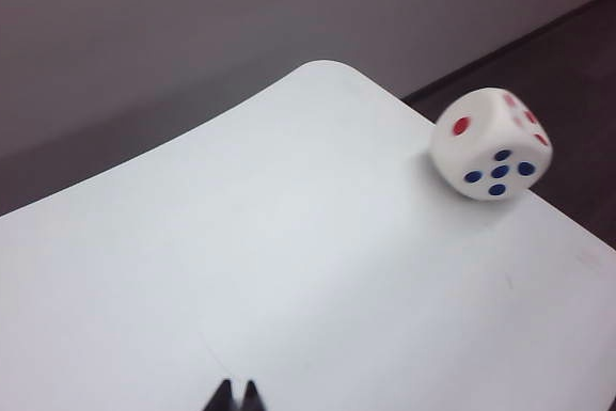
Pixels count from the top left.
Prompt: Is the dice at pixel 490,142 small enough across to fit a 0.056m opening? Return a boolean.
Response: False

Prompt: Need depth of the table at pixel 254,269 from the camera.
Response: 41.3cm

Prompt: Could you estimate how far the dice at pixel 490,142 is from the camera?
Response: 43.1cm

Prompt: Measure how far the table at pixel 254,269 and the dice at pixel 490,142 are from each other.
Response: 23.6cm

